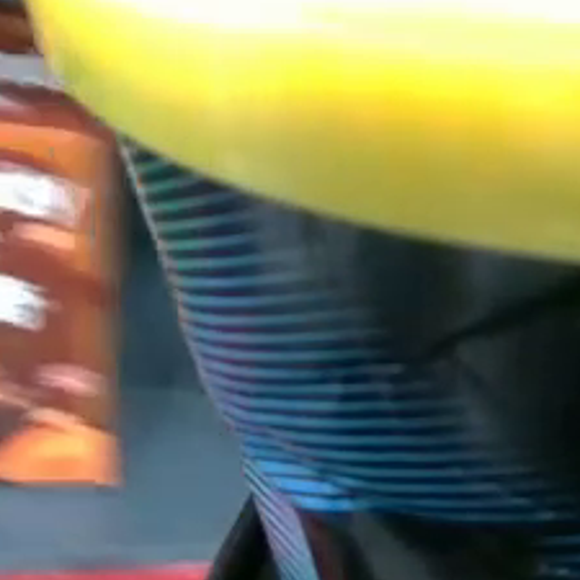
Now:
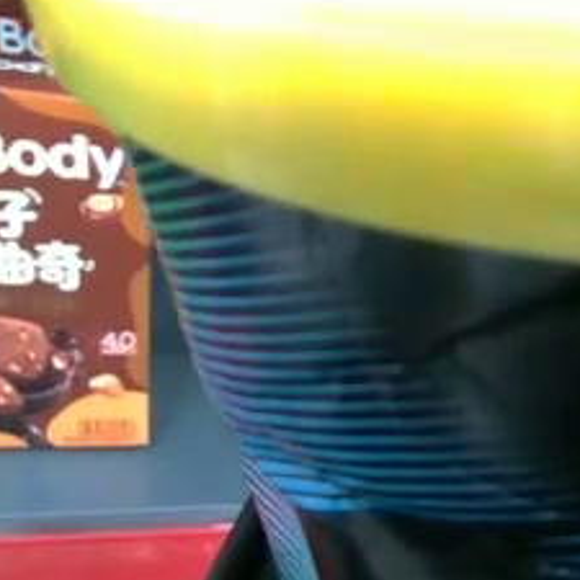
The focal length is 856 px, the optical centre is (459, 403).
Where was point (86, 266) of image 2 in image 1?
[34, 301]
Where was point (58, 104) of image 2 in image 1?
[3, 133]
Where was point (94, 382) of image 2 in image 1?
[46, 418]
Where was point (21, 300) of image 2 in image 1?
out of view
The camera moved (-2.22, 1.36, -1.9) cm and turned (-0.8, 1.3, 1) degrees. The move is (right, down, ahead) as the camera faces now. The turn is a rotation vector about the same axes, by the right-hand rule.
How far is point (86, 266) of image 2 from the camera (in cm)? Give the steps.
Same point in image 1: (34, 301)
Lens distortion: small
Without the rotation = (34, 301) rotated by (0.8, -1.3, -1) degrees = (7, 295)
Parallax in x = 7 - 86 = -79 px
Pixels from centre = 7 - 459 = -452 px
Depth = (focal length * move right - pixels from centre * move ahead) / parallax = (856 * (-2.22) - (-452) * (-1.9)) / (-79) = (-1900.32 - 858.8) / (-79) = -2759.12 / (-79) = 34.9 cm
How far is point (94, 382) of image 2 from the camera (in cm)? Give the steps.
Same point in image 1: (46, 418)
Lens distortion: small
Without the rotation = (46, 418) rotated by (0.8, -1.3, -1) degrees = (22, 414)
Parallax in x = 22 - 94 = -72 px
Pixels from centre = 22 - 459 = -437 px
Depth = (focal length * move right - pixels from centre * move ahead) / parallax = (856 * (-2.22) - (-437) * (-1.9)) / (-72) = (-1900.32 - 830.3) / (-72) = -2730.62 / (-72) = 37.9 cm
